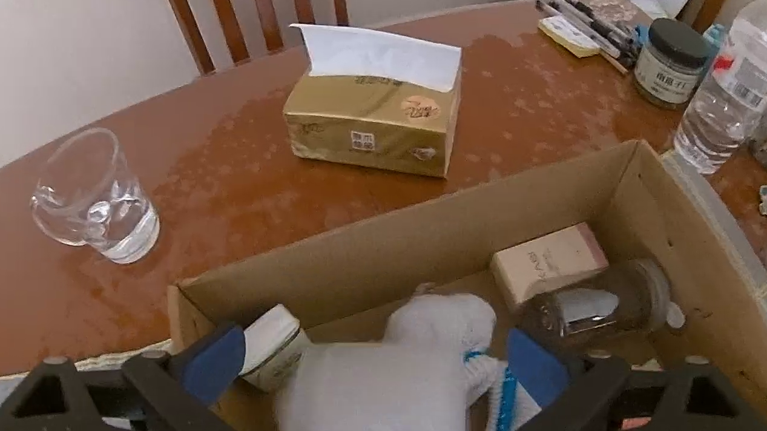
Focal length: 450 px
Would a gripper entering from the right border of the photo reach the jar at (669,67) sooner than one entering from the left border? yes
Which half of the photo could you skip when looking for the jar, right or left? left
